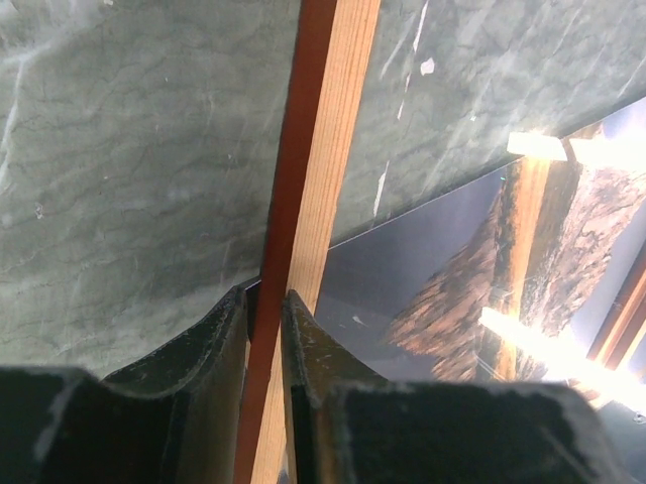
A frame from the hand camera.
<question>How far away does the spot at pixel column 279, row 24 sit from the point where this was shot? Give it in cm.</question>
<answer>Its depth is about 13.0 cm.</answer>
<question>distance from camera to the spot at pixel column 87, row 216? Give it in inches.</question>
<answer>4.8 in or so.</answer>
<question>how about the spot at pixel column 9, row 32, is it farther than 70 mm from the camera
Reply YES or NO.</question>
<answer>YES</answer>
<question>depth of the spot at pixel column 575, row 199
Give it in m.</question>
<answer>Approximately 0.262 m.</answer>
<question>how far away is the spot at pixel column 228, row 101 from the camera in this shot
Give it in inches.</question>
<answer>It's 5.2 in away.</answer>
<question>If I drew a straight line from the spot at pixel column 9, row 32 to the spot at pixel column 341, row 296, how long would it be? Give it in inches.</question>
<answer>Just about 5.8 in.</answer>
